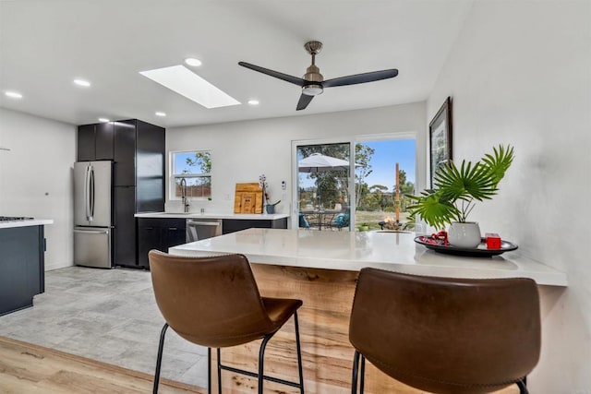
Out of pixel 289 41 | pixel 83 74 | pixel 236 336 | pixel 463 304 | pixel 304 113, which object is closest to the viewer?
pixel 463 304

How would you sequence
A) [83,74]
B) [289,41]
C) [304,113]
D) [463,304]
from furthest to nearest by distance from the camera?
[304,113], [83,74], [289,41], [463,304]

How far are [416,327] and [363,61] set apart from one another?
261cm

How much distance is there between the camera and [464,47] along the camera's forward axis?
2.19 meters

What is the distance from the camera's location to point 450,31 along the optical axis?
2.30 m

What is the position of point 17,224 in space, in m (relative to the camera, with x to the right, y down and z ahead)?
(-2.86, 0.28, 3.03)

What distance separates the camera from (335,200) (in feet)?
15.0

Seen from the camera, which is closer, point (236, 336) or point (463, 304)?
point (463, 304)

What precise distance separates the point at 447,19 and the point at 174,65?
238 centimetres

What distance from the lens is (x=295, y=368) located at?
1511mm

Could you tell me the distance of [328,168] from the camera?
4582mm

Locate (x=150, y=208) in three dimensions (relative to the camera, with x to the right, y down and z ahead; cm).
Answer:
(-249, 21, 505)

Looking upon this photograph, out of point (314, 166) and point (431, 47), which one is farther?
point (314, 166)

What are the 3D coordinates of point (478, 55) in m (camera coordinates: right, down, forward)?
(1.17, -0.90, 1.88)

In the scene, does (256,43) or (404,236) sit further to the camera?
(256,43)

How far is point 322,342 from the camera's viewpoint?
1.46 metres

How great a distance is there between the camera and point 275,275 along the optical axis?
1.57 metres

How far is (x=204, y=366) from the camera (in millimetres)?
2049

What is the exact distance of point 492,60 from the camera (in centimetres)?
165

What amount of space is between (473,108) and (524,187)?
95 centimetres

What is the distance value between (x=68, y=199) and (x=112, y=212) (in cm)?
89

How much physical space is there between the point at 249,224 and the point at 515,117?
3373 millimetres

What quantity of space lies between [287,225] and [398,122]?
2261 millimetres
